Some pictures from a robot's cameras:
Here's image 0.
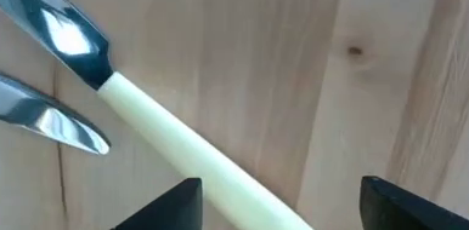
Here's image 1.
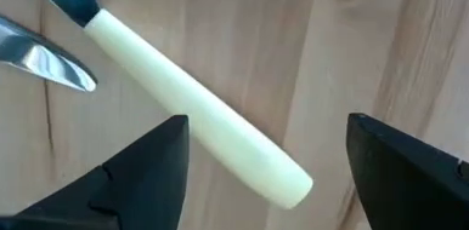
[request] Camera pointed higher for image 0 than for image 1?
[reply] Yes.
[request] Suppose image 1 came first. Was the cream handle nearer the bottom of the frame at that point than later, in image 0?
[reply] No.
